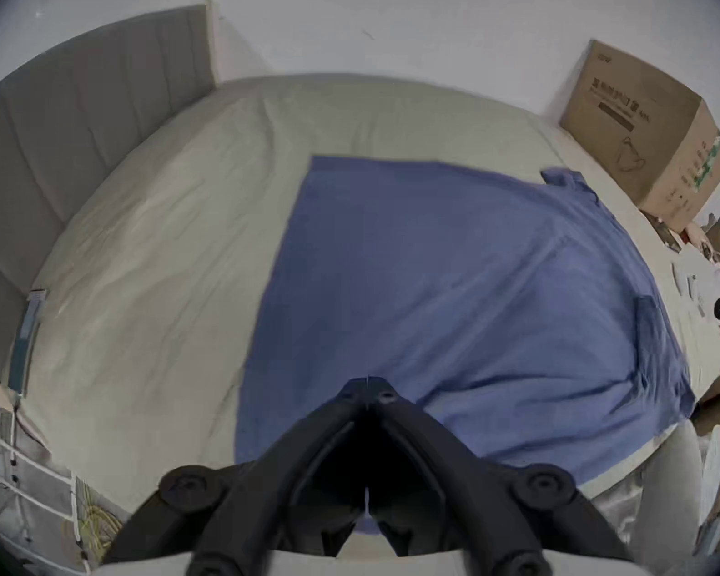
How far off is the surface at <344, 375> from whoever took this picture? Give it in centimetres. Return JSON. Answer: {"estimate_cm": 19.9}
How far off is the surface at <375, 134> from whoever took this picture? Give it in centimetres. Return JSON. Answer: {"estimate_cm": 42.4}
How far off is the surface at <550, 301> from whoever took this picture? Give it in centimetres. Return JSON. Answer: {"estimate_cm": 24.7}
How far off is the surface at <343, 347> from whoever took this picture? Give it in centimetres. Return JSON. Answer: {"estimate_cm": 21.2}
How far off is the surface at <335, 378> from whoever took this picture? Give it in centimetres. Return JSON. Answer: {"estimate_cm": 19.7}
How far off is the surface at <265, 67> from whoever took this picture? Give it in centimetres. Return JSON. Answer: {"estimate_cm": 69.0}
